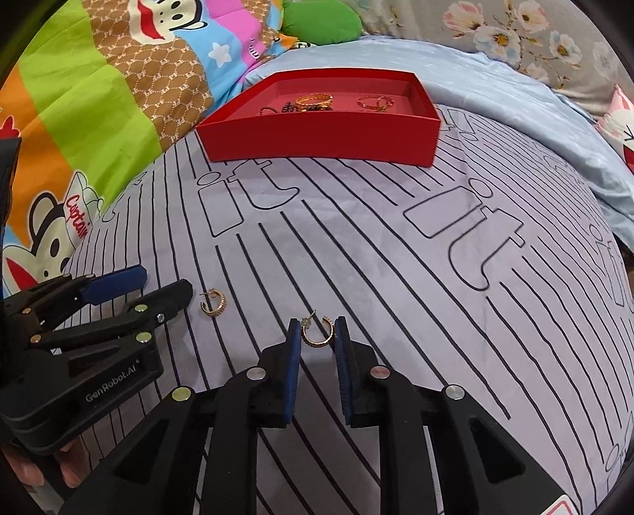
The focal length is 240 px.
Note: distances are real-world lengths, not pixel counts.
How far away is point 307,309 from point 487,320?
0.355ft

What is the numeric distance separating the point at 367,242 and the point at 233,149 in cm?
17.6

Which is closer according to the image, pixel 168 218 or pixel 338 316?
pixel 338 316

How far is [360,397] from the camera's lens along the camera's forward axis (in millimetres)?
70

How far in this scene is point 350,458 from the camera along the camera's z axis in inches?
3.55

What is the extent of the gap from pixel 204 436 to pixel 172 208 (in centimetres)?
21.3

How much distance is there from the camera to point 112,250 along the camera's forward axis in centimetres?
19.0

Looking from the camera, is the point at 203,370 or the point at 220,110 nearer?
the point at 203,370

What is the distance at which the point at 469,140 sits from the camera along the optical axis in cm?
22.9

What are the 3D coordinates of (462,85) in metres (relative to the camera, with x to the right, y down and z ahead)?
(0.267, -0.335, 0.301)

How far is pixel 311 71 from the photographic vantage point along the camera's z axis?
321mm

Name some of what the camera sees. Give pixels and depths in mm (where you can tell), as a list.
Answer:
- gold bangle (314,99)
- striped grey bedspread (357,246): 158 mm
- dark beaded chain (274,108)

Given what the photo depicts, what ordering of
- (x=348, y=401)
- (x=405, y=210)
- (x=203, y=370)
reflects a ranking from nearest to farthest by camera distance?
(x=348, y=401)
(x=203, y=370)
(x=405, y=210)

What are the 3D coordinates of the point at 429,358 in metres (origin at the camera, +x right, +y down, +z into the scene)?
(0.059, 0.048, 0.113)

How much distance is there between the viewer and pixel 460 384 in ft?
0.334

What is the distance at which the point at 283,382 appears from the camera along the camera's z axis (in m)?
0.075

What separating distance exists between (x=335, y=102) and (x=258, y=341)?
0.355 meters

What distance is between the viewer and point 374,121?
0.569ft
